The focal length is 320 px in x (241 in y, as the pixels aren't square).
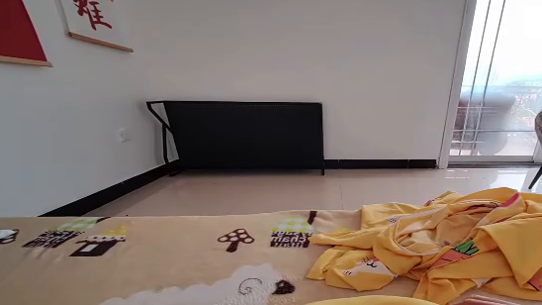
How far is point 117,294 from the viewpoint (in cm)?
60.3

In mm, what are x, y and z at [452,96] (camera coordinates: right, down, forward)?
(1356, -586, 2300)

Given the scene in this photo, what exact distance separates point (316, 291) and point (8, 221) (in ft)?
3.234

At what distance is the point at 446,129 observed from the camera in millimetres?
2426

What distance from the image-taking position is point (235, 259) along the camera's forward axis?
671 mm

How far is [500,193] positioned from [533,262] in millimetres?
261

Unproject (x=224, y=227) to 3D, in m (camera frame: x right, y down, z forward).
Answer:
(-0.121, 0.259, 0.857)

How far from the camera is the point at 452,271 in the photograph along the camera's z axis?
45.4 centimetres

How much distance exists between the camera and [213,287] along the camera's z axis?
57.4cm

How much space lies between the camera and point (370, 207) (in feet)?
2.761

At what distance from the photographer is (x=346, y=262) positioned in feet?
1.836

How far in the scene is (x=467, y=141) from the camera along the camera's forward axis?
2859 mm

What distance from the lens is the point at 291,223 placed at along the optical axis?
2.752 ft

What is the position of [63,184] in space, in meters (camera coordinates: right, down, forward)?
(-1.017, 0.240, 1.924)
